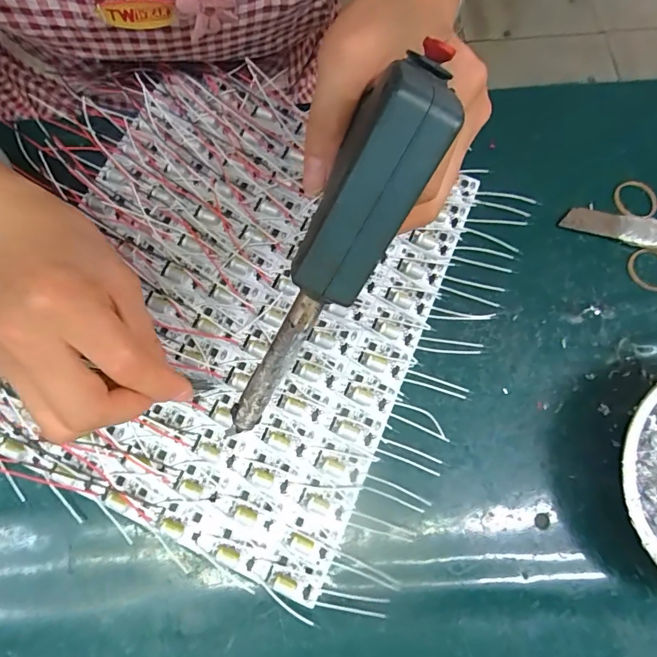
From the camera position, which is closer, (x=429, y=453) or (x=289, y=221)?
(x=429, y=453)

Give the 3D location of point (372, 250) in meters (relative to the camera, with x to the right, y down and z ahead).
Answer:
(0.016, -0.029, 0.163)

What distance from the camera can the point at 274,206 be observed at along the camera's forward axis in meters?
0.296

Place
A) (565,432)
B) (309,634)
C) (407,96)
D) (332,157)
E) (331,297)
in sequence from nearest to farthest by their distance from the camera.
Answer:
(407,96), (331,297), (332,157), (309,634), (565,432)

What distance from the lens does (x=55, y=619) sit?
24.0cm

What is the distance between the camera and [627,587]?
0.866 ft

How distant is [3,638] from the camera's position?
237 millimetres

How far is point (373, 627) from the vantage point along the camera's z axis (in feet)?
0.817

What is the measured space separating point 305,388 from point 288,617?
0.126 meters

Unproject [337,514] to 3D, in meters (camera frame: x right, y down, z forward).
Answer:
(0.004, 0.108, 0.262)

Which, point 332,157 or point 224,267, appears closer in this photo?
point 332,157

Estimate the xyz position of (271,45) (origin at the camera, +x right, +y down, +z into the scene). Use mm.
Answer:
(-41, -200, 308)

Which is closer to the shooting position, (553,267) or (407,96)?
(407,96)

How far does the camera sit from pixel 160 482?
0.257 m

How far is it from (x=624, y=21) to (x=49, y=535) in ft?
6.263

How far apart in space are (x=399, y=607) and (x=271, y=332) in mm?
172

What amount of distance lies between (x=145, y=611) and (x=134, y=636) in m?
0.013

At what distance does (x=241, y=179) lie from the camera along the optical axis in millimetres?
306

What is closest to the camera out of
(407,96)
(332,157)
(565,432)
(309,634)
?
(407,96)

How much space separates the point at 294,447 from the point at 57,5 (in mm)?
271

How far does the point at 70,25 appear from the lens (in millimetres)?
235

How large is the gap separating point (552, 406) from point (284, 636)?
0.208 meters

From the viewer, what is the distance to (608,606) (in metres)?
0.259
